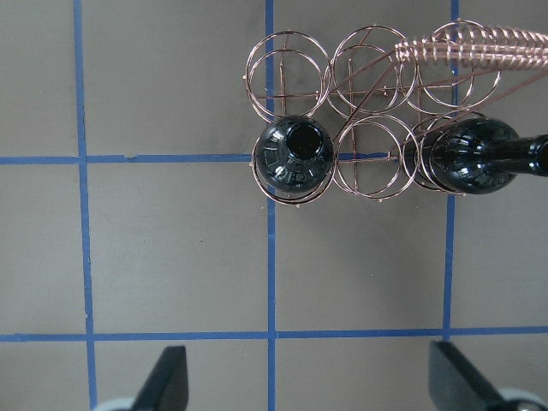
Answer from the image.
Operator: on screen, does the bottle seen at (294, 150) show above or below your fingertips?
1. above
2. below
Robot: 1. above
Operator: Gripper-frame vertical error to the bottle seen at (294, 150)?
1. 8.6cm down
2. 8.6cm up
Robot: 2. 8.6cm up
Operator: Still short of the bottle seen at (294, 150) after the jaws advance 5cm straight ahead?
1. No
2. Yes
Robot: 2. Yes
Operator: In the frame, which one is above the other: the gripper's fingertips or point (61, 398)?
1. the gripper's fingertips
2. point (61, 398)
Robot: 1. the gripper's fingertips
